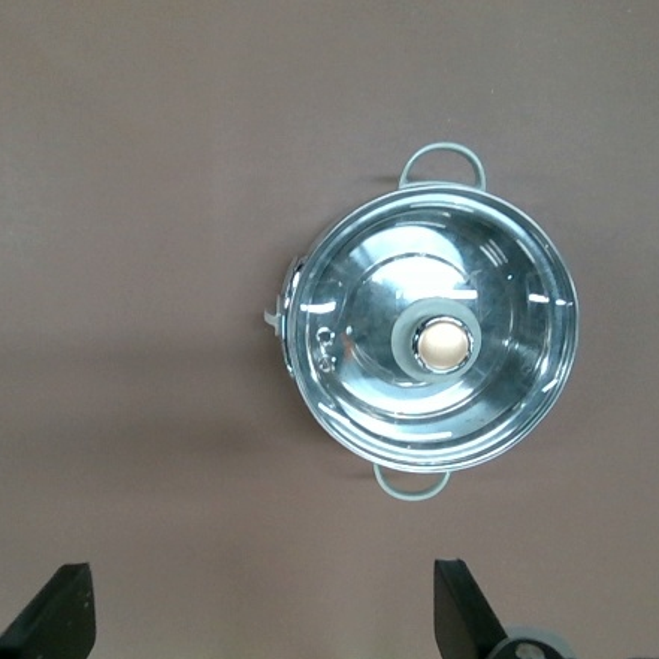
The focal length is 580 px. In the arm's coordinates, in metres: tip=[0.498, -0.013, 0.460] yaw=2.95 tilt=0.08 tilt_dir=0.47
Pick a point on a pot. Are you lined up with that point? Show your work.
Pot: pixel (423, 322)
Where the gripper would land: (309, 367)
Gap right in the image ≈ 0.087 m
Gap up in the image ≈ 0.043 m
Image right, in the arm's axes = (cos(yaw), sin(yaw)) = (cos(2.95), sin(2.95)) = (-0.982, 0.190)
Image up, in the arm's axes = (-sin(yaw), cos(yaw)) = (-0.190, -0.982)
Move = gap right * image right + gap up * image up = 0.087 * (-0.982, 0.190) + 0.043 * (-0.190, -0.982) = (-0.094, -0.026) m
Target = tip + move = (0.498, -0.013) + (-0.094, -0.026) = (0.404, -0.039) m
Length of the move = sqrt((-0.094)^2 + (-0.026)^2) = 0.098 m
Lined up (within 0.02 m)? 0.098 >= 0.02, so no
